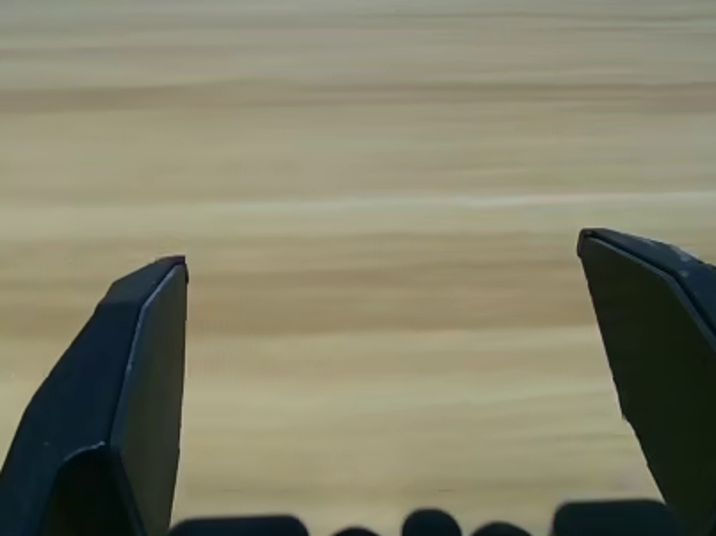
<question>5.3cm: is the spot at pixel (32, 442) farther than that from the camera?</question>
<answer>yep</answer>
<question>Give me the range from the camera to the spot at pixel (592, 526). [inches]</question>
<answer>Approximately 2.5in.</answer>
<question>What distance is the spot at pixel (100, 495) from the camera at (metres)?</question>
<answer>The depth is 0.077m.</answer>
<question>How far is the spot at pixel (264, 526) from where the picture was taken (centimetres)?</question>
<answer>6.4cm or so.</answer>
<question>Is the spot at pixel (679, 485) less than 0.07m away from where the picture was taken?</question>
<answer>nope</answer>
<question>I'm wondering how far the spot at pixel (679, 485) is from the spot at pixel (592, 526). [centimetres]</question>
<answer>That's roughly 3.7cm.</answer>
